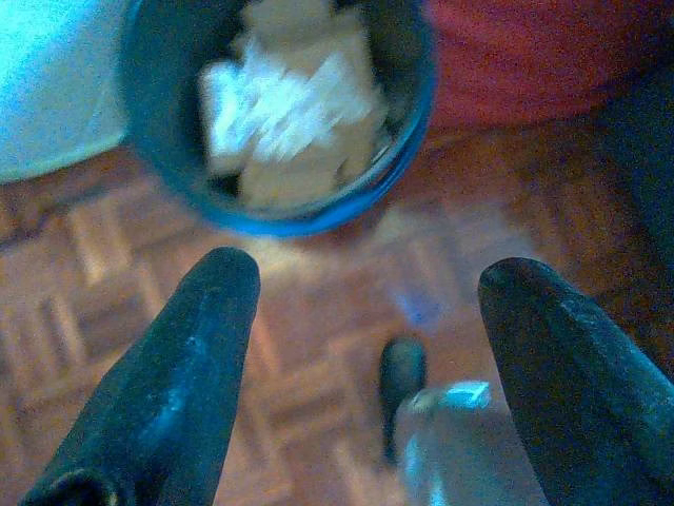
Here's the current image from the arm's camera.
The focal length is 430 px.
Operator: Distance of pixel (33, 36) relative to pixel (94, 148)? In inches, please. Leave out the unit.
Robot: 9.9
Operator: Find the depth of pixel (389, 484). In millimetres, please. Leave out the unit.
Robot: 630
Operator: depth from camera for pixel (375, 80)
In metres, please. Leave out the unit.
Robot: 0.514
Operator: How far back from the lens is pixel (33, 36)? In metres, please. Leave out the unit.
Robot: 0.435
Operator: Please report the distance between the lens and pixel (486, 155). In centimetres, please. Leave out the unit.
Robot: 64.8
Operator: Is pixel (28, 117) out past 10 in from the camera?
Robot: Yes.
